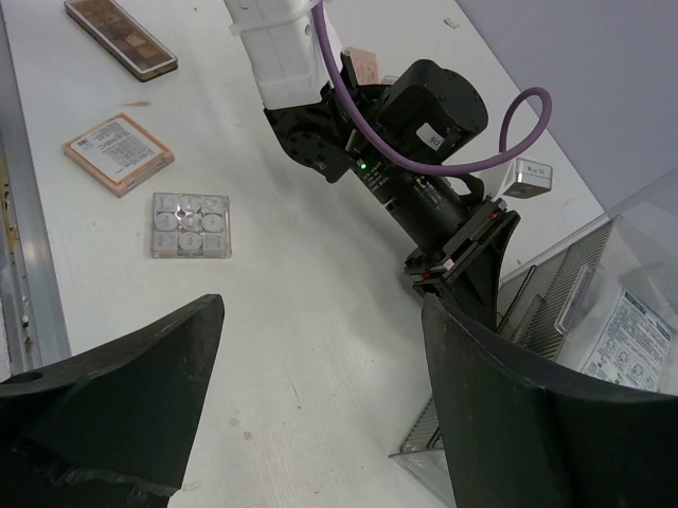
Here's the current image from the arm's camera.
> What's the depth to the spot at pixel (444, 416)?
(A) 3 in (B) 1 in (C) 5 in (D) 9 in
(C) 5 in
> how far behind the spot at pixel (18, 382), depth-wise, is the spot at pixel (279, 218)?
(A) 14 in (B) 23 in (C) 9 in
(A) 14 in
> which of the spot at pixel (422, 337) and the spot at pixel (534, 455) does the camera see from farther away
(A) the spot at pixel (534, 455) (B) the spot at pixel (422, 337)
(B) the spot at pixel (422, 337)
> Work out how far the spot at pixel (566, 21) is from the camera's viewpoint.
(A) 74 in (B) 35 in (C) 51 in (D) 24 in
(D) 24 in
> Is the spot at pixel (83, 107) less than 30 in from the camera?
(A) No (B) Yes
(B) Yes
